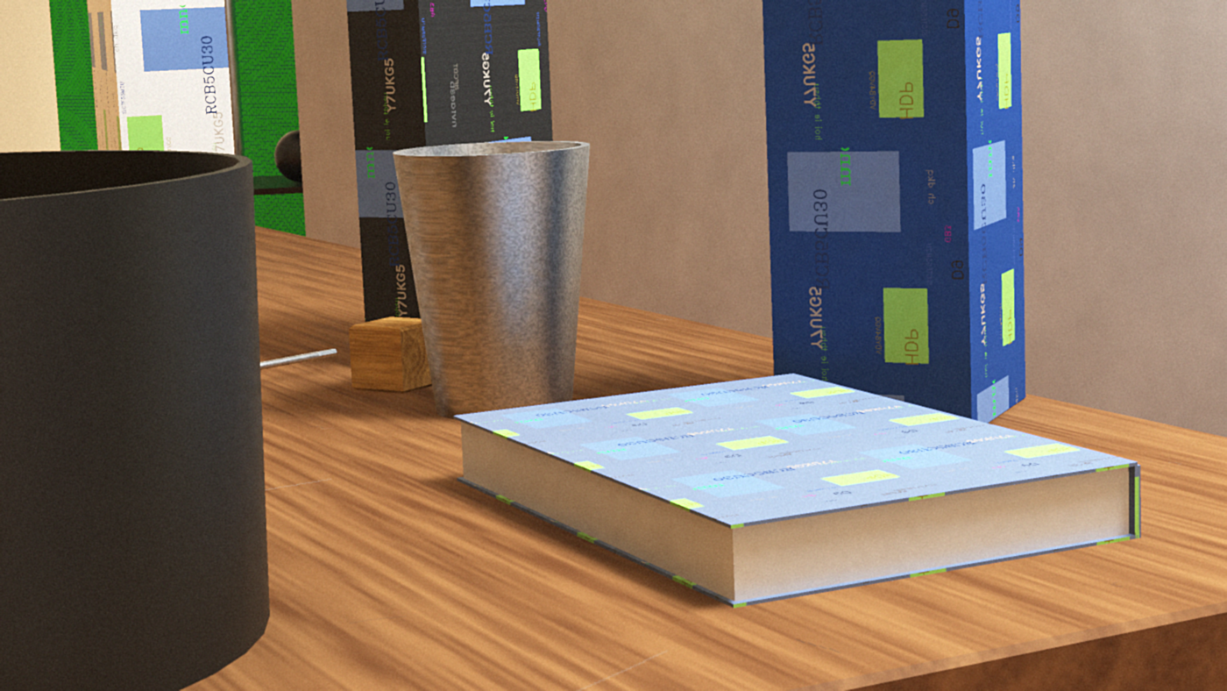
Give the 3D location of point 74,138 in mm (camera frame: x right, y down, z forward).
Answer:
(-1423, -548, 6010)

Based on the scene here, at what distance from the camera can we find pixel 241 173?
0.538 meters

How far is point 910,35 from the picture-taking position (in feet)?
2.480

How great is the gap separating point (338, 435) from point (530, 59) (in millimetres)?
245

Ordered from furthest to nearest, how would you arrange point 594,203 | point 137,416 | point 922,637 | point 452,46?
point 594,203
point 452,46
point 922,637
point 137,416

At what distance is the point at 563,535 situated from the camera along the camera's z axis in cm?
65.0

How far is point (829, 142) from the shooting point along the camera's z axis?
773mm

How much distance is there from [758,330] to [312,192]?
89.6 centimetres

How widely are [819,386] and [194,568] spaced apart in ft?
0.948

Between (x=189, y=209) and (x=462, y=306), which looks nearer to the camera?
(x=189, y=209)

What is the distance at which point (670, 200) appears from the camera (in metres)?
1.662

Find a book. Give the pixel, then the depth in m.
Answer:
(795, 485), 0.604 m

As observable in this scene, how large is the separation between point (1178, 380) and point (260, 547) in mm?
739

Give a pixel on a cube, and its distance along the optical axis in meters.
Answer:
(389, 356), 0.897 meters

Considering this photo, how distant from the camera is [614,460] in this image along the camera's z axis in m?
0.646

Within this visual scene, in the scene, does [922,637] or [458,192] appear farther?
[458,192]

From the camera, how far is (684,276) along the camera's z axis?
1.657 m

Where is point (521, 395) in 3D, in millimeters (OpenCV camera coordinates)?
(-34, 18, 830)

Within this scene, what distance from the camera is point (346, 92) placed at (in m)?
2.232
